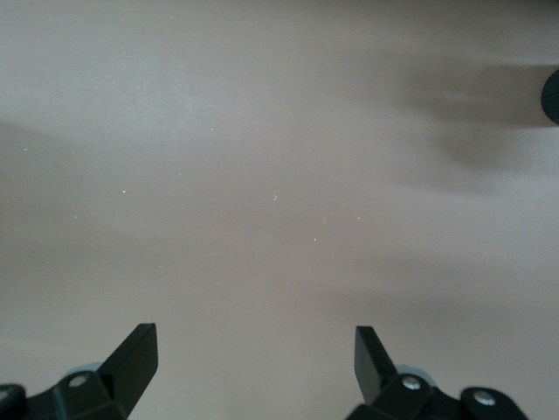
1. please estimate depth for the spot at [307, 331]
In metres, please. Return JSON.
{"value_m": 0.617}
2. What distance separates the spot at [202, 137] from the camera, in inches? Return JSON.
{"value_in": 22.4}
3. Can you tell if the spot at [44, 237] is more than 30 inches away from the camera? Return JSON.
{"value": false}
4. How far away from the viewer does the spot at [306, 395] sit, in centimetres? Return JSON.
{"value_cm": 63.6}
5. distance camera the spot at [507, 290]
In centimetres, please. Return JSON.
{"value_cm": 58.8}
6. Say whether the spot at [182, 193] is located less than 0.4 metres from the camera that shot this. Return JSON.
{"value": false}
